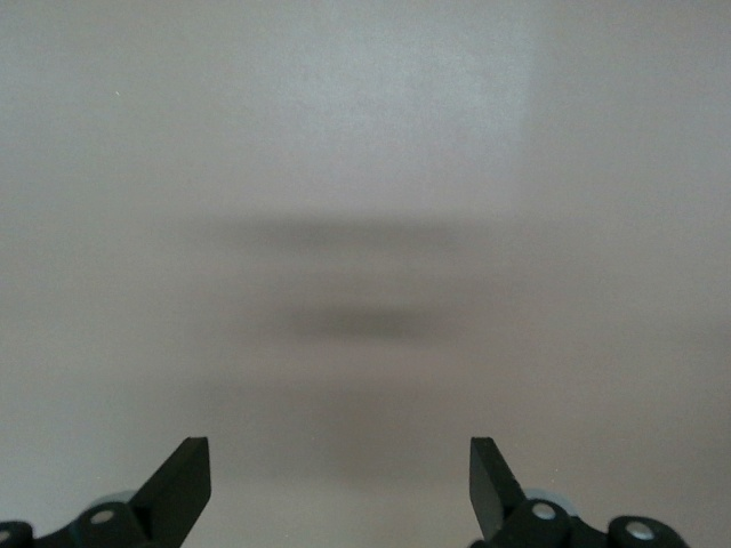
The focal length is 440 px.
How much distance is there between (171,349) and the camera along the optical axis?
1.589 feet

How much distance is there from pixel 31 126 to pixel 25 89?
0.033 m

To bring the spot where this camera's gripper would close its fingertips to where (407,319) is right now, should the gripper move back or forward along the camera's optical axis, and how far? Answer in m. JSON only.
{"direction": "forward", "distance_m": 0.305}

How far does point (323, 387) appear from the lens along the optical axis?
1.615 ft

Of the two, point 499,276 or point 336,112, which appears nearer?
point 336,112

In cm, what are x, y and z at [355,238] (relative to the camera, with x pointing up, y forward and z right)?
(4.1, 44.7, -1.3)

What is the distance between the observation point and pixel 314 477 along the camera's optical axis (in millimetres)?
525

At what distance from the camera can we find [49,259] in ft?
1.509

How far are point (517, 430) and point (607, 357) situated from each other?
12.7cm

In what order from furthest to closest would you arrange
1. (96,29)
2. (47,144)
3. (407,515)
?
(407,515) → (47,144) → (96,29)

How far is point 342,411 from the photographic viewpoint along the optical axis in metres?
0.500

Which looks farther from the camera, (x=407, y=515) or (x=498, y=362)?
(x=407, y=515)

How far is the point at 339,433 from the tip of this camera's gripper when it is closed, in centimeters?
36.3

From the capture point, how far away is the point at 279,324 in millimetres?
474

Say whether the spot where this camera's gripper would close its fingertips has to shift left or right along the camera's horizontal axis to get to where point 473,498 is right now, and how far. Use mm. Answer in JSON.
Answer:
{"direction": "right", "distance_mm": 44}

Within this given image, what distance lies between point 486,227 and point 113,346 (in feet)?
1.379

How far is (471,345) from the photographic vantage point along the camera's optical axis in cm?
47.6

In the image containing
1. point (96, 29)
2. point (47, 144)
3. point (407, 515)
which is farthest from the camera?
point (407, 515)

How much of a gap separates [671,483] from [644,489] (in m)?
0.030

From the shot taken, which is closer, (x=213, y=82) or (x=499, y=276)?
(x=213, y=82)

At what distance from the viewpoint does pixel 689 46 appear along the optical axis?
0.395m

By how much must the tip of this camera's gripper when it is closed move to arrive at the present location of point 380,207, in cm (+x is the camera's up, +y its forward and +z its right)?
(13.3, 27.5, 2.2)

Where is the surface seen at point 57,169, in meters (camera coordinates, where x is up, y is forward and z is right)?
(0.109, 0.435, -0.309)

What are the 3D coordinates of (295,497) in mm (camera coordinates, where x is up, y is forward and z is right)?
(-265, 534, -89)

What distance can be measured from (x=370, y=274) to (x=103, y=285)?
28.4 cm

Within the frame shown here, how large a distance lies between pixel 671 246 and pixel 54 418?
70.3 cm

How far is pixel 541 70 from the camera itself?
1.321ft
